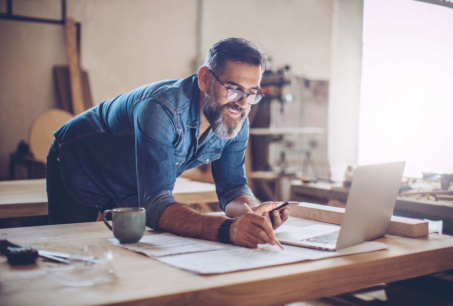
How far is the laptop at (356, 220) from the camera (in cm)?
115.7
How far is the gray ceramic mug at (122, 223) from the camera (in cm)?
108.7
